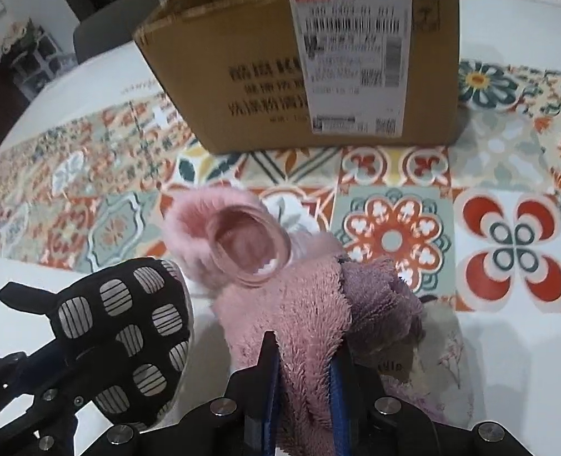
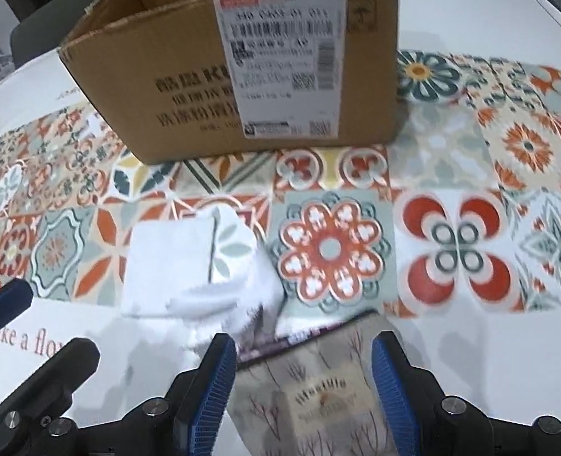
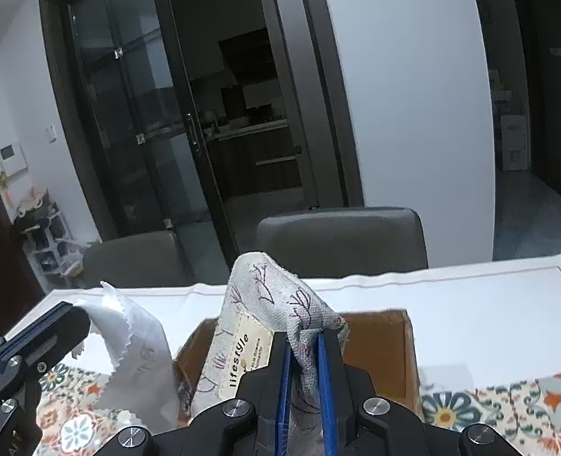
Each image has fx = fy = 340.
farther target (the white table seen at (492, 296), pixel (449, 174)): pixel (449, 174)
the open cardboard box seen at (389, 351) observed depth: 13.3 inches
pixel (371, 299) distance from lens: 23.0 inches
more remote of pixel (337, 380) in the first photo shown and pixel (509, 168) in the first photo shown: pixel (509, 168) in the first photo shown
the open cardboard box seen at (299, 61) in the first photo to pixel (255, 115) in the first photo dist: 2.6 inches
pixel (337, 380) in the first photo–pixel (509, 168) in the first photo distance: 9.5 inches
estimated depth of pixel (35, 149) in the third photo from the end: 22.4 inches
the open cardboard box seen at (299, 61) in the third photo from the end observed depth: 8.6 inches
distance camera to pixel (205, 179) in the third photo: 66.4 inches
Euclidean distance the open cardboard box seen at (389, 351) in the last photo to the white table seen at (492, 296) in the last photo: 11.4 inches
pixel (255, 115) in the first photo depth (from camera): 10.7 inches
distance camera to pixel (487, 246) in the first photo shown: 8.1 inches
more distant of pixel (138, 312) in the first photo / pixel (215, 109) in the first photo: pixel (215, 109) in the first photo
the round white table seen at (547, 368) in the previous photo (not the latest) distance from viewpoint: 6.4 inches
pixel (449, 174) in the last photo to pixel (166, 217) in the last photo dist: 57.8 inches
